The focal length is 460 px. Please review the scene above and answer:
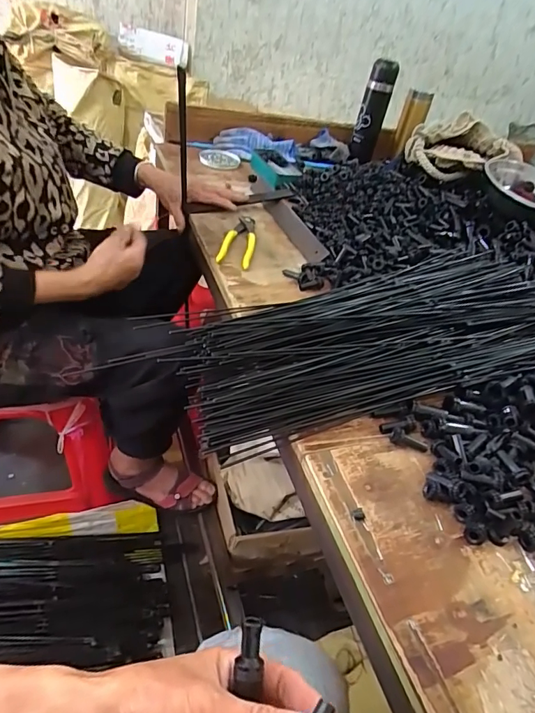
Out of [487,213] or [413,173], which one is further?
[413,173]

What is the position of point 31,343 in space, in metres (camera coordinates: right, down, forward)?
(-0.351, -0.020, 0.681)

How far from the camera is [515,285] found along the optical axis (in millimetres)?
686

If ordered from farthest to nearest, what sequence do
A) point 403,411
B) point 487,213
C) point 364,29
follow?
point 364,29
point 487,213
point 403,411

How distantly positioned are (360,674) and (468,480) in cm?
72.6

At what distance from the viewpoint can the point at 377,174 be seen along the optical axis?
965mm

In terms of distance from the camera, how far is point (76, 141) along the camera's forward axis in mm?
855

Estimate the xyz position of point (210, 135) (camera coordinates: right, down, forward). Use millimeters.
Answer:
(-134, -517, 1082)

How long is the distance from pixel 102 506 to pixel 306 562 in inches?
18.87

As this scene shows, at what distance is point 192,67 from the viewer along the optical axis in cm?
236.3

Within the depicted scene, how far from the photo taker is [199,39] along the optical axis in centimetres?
230.5

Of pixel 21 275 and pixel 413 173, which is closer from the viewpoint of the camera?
pixel 21 275

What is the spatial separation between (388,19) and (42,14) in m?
1.642

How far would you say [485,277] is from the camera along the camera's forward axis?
0.697 metres

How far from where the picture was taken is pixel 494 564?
0.406 meters

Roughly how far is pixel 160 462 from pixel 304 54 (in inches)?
86.44

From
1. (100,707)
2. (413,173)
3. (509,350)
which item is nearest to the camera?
(100,707)

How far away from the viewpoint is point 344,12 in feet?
7.351

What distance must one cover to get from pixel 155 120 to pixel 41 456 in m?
0.987

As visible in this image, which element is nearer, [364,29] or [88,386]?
[88,386]

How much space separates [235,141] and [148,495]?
2.667 ft

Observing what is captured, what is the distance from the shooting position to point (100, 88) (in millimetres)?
1703

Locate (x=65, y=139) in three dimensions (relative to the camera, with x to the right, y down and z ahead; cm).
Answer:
(-37.4, -40.2, 85.3)
